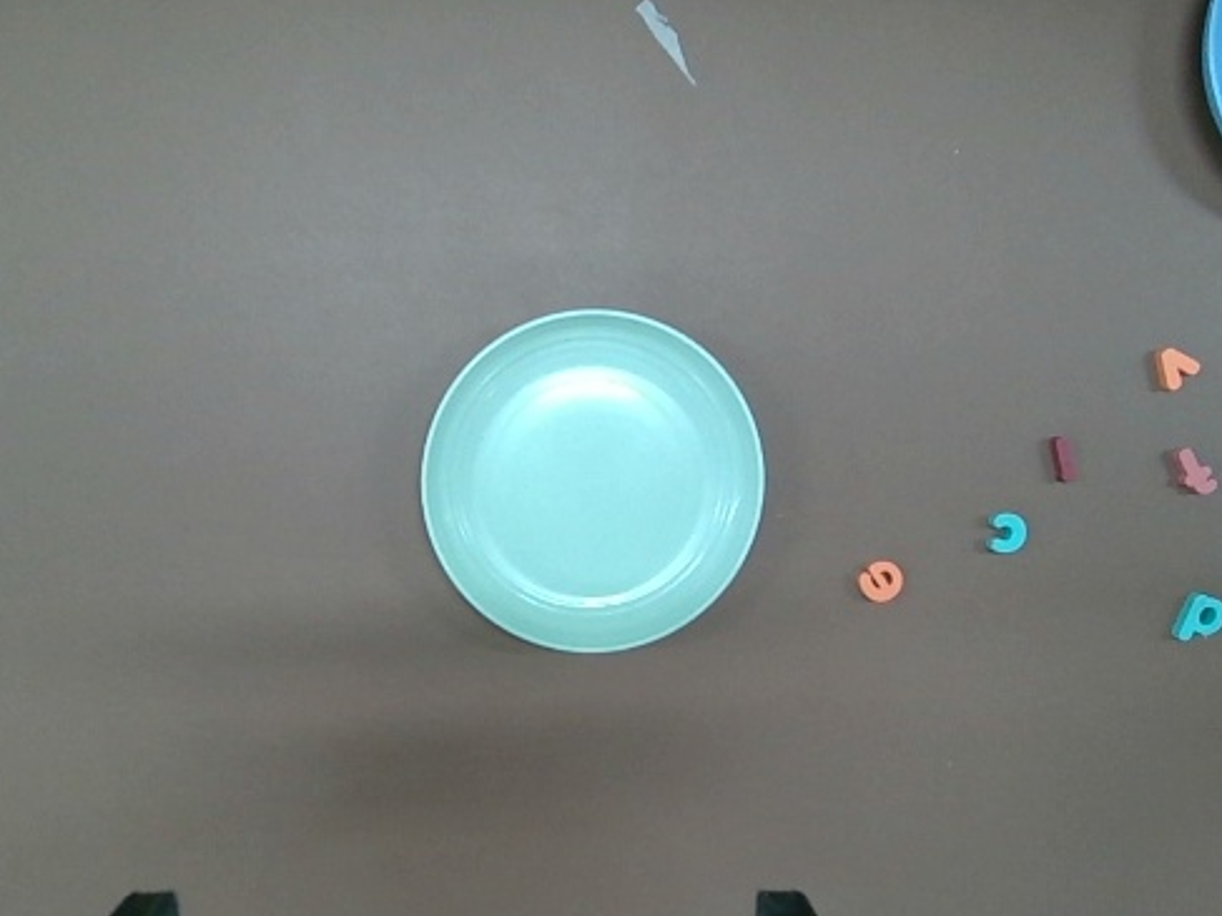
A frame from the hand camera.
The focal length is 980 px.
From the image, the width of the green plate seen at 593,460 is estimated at 8 inches.
